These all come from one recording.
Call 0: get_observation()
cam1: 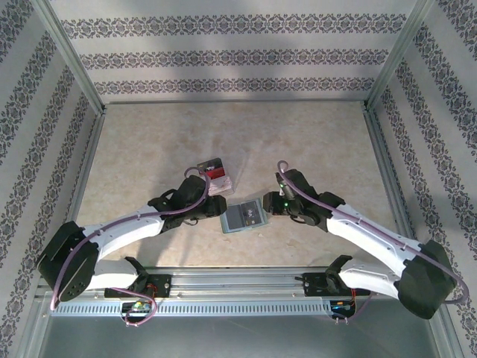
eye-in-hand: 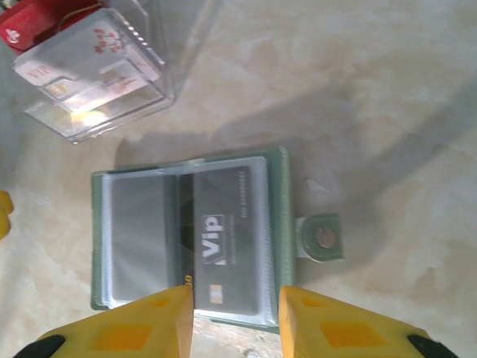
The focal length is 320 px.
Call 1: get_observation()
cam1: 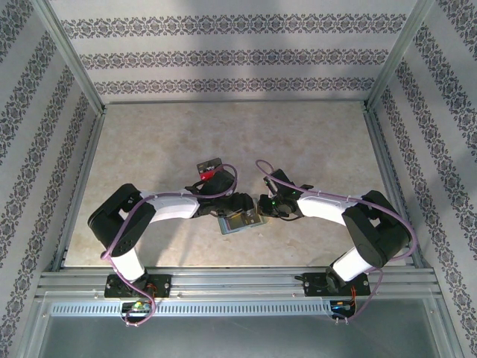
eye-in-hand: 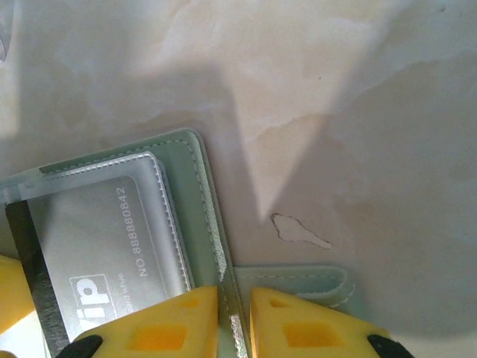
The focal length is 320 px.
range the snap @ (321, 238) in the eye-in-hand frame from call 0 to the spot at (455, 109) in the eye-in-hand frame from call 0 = 10.1 centimetres
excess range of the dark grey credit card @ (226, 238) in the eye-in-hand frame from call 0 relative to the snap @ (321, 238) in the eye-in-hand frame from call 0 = 5.1 centimetres
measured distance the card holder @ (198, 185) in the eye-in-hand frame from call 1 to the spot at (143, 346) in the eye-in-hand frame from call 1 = 4.3 centimetres
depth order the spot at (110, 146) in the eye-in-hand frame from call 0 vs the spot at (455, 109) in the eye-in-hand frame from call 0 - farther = the spot at (110, 146) in the eye-in-hand frame from call 0
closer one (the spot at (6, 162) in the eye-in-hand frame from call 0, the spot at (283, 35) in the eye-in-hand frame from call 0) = the spot at (283, 35) in the eye-in-hand frame from call 0
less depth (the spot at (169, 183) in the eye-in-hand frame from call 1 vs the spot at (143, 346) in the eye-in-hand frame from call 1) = the spot at (143, 346) in the eye-in-hand frame from call 1
